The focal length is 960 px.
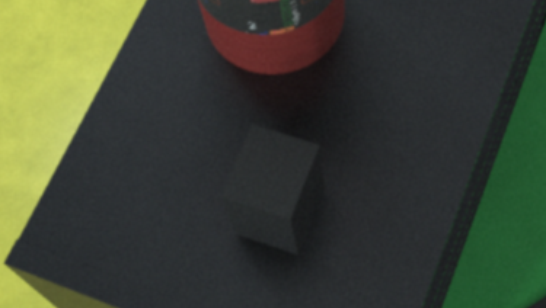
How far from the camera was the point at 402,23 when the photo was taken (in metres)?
0.514

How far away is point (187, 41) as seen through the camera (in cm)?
52.2

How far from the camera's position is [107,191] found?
0.490 metres

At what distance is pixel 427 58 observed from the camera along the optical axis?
0.504 m

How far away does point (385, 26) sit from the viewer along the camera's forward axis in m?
0.514

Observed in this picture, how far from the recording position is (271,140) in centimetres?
43.6

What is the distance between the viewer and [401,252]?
462mm

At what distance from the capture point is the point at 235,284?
1.521 feet
